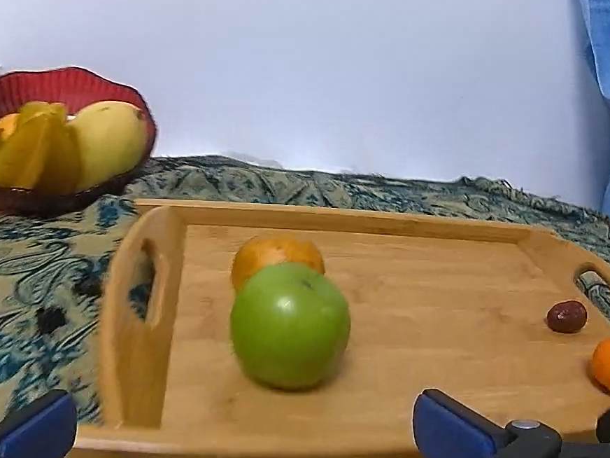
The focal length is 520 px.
Rotate the picture 90 degrees anticlockwise: which edge, bottom or top, is the red date now closer to?

top

To bring the red date toward the green apple, should the gripper drag it leftward in the image?

yes

If the camera turned away from the red bowl at (20, 88) by mistake, from which edge of the view would the red bowl at (20, 88) leave, left or right?

left

